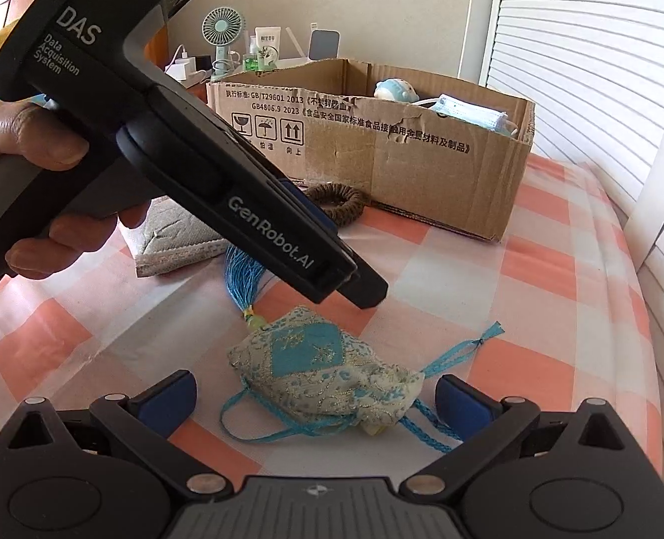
Along the viewing direction, how far away is the spot at (395, 503)? [cm] No need to be exact.
=> In camera coordinates, the spot at (395, 503) has a depth of 5 centimetres.
What's the camera depth reading for the spot at (590, 278)? [cm] No need to be exact.
=> Measured from the camera, the spot at (590, 278) is 22 centimetres away.
How far is the spot at (460, 363) to the spot at (376, 106)? [cm] No need to be exact.
=> The spot at (460, 363) and the spot at (376, 106) are 16 centimetres apart.
Estimate the camera's range to the spot at (555, 348). [cm] No need to be exact.
=> The picture puts the spot at (555, 348) at a depth of 17 centimetres.
depth of the spot at (460, 363)
[cm] No need to be exact.
=> Measured from the camera, the spot at (460, 363) is 16 centimetres away.
